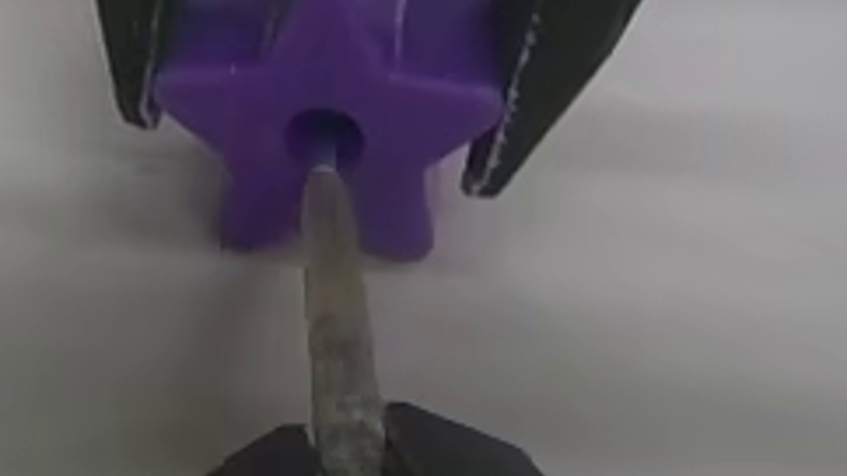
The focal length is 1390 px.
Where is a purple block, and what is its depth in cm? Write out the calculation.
Position in the image: (337, 40)
Opposite edges: (176, 37), (494, 58)
Apparent size = √((494 - 176)² + (58 - 37)²) = 319 px
Actual size ≈ 2.9 cm
Depth = focal length × actual size / apparent size = 1390 × 2.9 / 319 = 12.6 cm
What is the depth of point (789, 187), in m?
0.153
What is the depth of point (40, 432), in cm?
12.2
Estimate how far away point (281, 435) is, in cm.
9.4
